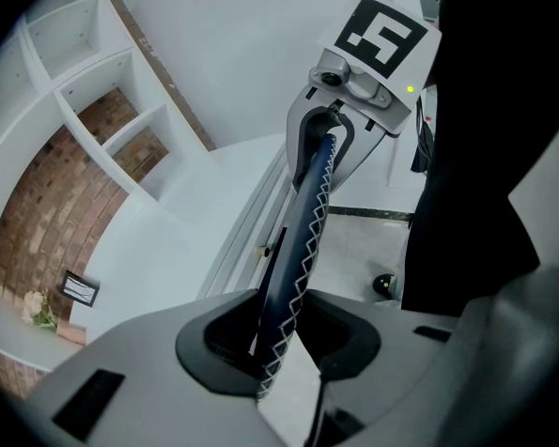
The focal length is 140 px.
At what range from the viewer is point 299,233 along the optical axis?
0.113m

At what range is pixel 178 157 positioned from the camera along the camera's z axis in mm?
533

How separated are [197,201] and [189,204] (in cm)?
3.0

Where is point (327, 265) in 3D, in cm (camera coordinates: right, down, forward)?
(30.2, 26.3, 85.3)

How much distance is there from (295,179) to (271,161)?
148mm

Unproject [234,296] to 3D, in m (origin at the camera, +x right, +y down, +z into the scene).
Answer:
(-0.030, 0.050, 0.088)

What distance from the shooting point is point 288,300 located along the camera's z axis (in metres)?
0.091

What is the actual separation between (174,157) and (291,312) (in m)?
0.759

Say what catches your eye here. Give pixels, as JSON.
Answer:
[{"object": "brick wall", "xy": [42, 217]}]

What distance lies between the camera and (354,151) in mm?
123

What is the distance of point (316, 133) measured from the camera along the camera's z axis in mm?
153

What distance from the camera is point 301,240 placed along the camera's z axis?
11.1cm

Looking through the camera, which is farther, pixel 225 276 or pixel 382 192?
pixel 382 192

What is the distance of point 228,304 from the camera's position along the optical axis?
0.074m

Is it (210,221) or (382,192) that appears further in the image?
(382,192)

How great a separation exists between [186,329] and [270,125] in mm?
805

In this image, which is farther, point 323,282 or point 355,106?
point 323,282

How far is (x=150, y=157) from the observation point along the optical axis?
50.5cm
